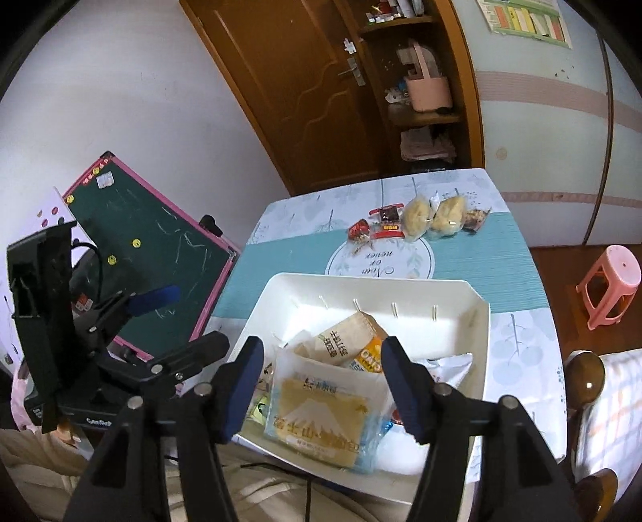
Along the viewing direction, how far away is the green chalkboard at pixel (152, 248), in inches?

26.0 in

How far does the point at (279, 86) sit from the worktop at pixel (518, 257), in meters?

1.543 m

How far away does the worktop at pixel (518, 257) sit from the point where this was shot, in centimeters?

31.6 cm

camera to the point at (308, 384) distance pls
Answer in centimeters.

25.4 cm

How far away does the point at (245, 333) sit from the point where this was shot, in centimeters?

33.1 cm

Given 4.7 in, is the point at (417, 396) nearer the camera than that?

yes

